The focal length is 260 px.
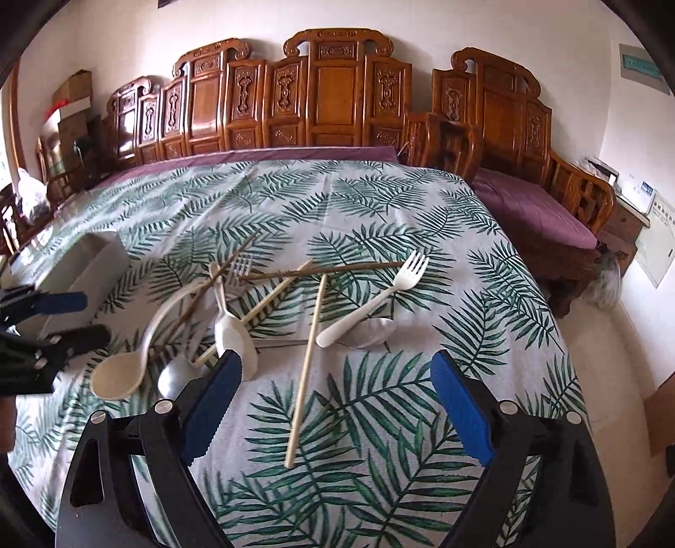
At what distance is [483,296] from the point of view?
258 mm

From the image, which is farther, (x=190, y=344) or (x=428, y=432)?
(x=190, y=344)

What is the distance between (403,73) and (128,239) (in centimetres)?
123.8

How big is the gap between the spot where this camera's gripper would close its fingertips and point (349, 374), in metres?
0.074

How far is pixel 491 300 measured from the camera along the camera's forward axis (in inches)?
9.96

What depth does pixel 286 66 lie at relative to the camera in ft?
2.991

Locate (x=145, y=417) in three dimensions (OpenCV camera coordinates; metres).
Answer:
(-0.063, 0.044, 0.061)

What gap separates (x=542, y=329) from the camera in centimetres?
22.1

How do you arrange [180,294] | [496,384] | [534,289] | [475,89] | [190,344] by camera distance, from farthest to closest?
[475,89] → [534,289] → [180,294] → [190,344] → [496,384]

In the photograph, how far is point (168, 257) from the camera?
298 mm

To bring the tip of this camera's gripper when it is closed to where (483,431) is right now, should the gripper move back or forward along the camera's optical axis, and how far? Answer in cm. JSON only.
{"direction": "back", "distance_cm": 6.6}

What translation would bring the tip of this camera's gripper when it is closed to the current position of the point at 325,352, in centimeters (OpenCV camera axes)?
(-1.0, 1.9, 8.0)

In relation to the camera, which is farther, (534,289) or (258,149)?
(258,149)

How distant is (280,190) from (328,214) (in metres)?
0.128

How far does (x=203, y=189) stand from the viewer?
1.539 feet

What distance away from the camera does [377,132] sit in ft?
3.429

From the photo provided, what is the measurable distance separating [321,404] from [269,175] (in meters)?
0.473

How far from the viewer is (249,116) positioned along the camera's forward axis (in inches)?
41.32

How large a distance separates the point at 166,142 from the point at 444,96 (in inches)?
60.14

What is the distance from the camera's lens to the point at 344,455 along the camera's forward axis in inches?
5.82

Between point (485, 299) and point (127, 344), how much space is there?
386 mm

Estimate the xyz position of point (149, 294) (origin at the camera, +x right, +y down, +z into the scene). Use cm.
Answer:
(-22.1, 1.2, 25.0)

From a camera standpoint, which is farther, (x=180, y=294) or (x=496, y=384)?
(x=180, y=294)

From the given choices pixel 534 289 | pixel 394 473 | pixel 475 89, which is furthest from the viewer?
pixel 475 89

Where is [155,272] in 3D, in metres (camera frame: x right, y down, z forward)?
(-0.233, -0.016, 0.276)

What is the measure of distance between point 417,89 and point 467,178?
68.7cm

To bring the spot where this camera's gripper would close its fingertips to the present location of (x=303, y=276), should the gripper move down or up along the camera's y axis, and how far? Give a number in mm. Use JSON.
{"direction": "up", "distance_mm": 45}
